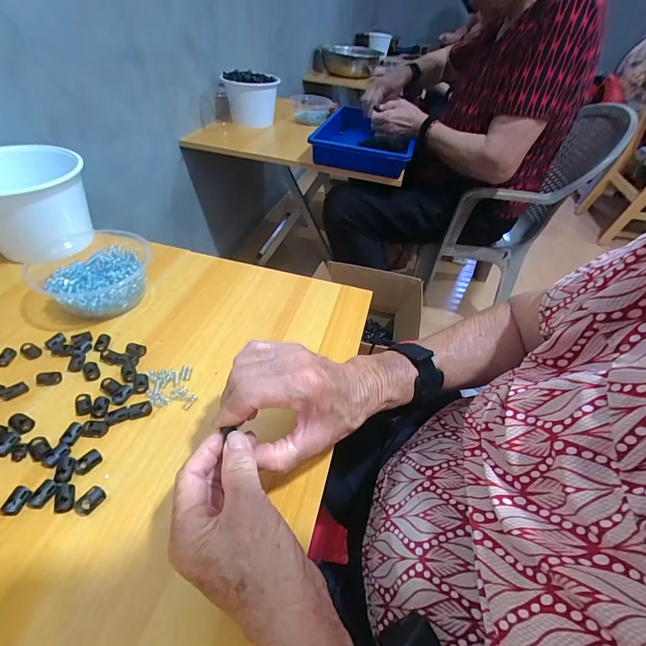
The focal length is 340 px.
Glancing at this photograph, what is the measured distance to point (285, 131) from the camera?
3.315ft

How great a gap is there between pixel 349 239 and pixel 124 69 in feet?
2.065

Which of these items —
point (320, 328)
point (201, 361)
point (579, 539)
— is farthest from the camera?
point (320, 328)

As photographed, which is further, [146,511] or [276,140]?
[276,140]

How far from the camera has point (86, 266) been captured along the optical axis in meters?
0.443

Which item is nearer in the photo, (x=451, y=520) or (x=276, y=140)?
(x=451, y=520)

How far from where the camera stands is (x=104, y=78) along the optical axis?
0.664m

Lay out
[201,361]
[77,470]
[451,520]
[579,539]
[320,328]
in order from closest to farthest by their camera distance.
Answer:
[579,539] → [451,520] → [77,470] → [201,361] → [320,328]

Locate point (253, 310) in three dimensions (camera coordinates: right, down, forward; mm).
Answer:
(-95, -17, 467)

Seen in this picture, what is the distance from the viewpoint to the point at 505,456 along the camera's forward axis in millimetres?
231

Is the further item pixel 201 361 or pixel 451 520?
pixel 201 361

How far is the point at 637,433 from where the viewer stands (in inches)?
6.80

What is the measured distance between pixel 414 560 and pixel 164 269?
478 millimetres

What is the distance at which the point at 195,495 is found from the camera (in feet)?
0.740

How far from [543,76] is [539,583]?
0.826 m

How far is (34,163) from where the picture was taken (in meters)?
0.483

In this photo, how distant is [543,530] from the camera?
0.199 m

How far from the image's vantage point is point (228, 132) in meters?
0.953

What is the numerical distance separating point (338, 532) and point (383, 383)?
28.2 cm

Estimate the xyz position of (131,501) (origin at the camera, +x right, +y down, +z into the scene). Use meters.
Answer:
(-0.162, 0.150, 0.290)

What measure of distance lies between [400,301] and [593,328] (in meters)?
0.823

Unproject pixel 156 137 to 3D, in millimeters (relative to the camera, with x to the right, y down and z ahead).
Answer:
(-406, -452, 839)

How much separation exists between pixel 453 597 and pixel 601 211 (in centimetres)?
219.7
